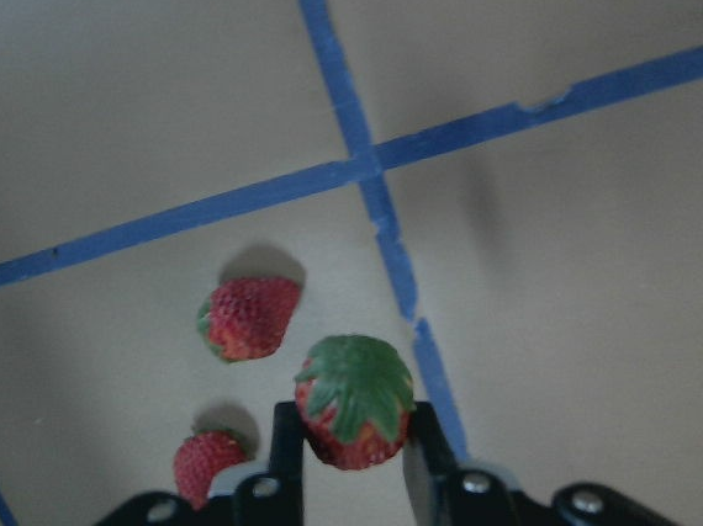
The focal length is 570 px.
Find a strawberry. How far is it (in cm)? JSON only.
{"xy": [353, 393], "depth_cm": 13.5}
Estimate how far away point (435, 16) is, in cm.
18.4
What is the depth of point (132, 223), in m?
0.228
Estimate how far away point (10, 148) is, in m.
0.229
